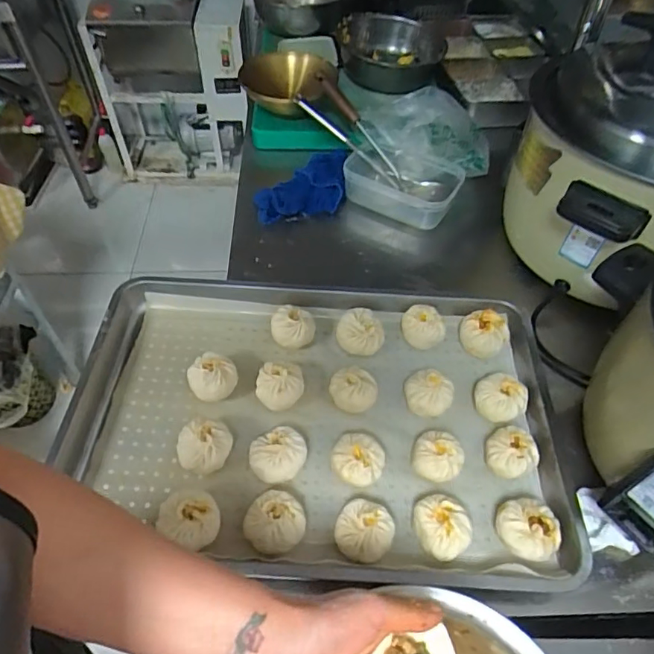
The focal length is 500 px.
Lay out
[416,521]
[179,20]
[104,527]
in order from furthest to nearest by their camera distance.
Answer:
1. [179,20]
2. [416,521]
3. [104,527]

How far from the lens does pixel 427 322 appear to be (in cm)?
69.7

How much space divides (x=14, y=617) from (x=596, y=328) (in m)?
0.761

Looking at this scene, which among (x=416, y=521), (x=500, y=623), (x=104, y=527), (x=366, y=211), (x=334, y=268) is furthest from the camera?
(x=366, y=211)

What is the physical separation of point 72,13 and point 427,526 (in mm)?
2243

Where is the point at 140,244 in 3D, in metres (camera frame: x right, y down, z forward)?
(-0.790, -0.349, 2.134)

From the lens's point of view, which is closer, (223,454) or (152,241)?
(223,454)

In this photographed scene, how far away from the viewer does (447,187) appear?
913 millimetres

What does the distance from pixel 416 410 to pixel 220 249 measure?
5.225 ft

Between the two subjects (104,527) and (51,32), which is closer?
(104,527)

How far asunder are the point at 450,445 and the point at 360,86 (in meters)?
0.831

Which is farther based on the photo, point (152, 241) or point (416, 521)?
point (152, 241)

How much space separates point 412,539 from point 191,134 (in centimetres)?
201.7

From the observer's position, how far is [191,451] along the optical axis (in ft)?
1.889

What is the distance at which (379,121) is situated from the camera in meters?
0.950

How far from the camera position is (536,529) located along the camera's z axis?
1.725ft

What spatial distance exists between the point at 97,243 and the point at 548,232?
190.9 cm

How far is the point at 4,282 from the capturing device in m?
1.211

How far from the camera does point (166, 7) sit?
174.0 centimetres

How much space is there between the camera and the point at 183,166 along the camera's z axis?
2222mm

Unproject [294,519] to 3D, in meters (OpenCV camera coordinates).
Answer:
(-0.034, 0.203, 0.532)

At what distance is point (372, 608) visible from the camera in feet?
1.109

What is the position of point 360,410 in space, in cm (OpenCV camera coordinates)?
(4.3, 10.6, 63.9)
